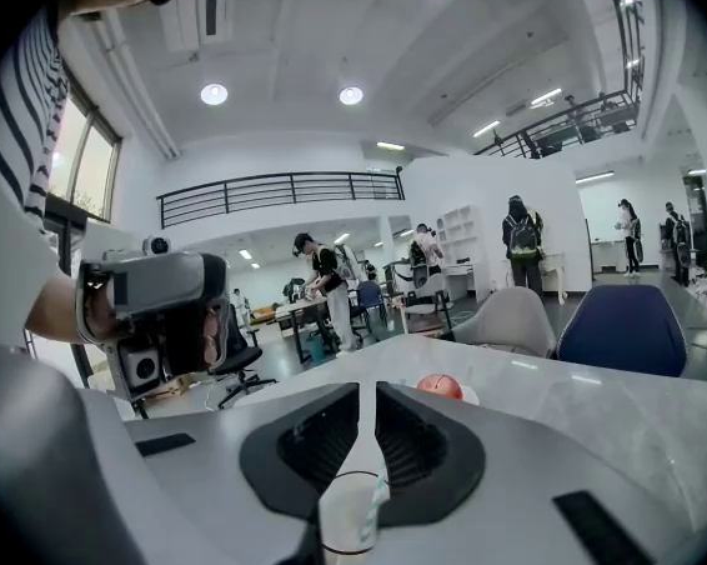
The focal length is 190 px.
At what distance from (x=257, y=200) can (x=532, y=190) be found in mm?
5212

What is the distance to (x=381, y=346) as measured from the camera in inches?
25.05

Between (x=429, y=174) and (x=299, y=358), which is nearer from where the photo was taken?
(x=299, y=358)

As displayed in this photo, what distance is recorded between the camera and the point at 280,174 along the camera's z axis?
3.896 m

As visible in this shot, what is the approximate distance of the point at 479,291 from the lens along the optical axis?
3.120m

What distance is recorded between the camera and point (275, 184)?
3.907 meters

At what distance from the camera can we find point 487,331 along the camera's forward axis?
771 millimetres

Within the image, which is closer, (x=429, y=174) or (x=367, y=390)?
(x=367, y=390)

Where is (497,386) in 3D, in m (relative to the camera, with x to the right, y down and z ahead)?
(0.279, 0.203, 0.278)

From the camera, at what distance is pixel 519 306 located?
657 millimetres

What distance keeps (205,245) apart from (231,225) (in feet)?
3.030

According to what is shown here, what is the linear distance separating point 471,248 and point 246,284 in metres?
7.637

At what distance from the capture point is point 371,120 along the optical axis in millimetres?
4654

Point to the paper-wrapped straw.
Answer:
(371, 515)

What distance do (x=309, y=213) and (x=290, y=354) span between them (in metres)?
2.953

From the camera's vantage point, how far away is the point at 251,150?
12.259ft

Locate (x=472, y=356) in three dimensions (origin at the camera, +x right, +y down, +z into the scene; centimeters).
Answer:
(30.5, 19.0, 41.0)

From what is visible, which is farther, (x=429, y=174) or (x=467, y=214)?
(x=429, y=174)
